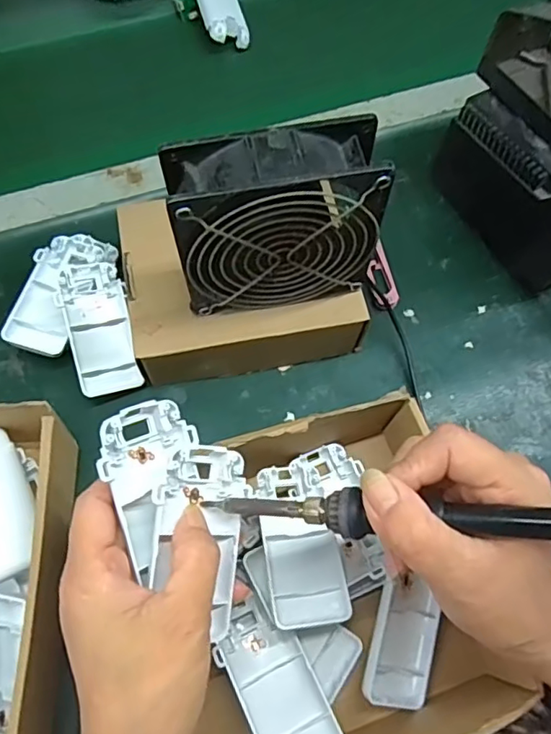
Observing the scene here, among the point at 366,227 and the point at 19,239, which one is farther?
the point at 19,239

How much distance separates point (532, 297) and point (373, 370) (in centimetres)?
15.0

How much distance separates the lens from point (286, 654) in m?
0.333

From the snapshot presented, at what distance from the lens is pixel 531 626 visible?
0.804 feet

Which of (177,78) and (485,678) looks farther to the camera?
(177,78)

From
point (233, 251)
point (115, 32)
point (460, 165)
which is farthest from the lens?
point (115, 32)

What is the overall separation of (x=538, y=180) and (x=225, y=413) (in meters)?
0.282

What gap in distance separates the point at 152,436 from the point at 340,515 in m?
0.105

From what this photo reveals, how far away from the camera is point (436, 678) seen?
0.352 metres

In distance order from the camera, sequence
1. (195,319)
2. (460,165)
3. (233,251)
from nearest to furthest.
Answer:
(233,251) < (195,319) < (460,165)

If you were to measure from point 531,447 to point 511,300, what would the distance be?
0.124 metres

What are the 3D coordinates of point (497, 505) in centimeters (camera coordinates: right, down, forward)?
(9.3, 5.8, 23.8)

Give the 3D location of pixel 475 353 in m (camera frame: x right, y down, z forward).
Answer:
(0.157, -0.010, 0.442)

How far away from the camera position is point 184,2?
0.576 m

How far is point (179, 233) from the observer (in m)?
0.311

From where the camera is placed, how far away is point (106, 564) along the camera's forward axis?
25.0 cm

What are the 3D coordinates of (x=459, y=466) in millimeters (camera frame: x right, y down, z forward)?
(78, 42, 239)

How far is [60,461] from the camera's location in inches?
13.11

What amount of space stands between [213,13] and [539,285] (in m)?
0.406

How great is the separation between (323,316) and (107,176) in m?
0.239

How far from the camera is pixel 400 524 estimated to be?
0.229 meters

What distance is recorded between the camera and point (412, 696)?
1.109 ft

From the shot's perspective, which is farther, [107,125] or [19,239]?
[107,125]
